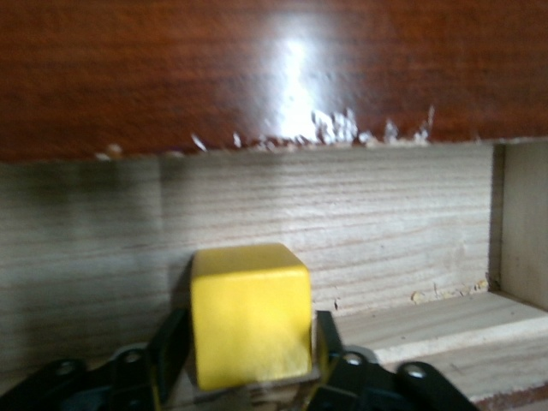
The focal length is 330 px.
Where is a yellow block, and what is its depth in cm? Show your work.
Location: (250, 312)
Endpoints: (191, 321), (312, 312)
Size in the image = sqrt((312 - 191)**2 + (321 - 312)**2) = 121 px
True size ~ 4.9 cm
Distance = focal length * true size / size in the image = 330 * 4.9 / 121 = 13.4 cm
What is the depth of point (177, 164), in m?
0.171
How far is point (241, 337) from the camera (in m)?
0.134
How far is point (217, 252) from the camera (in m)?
0.170
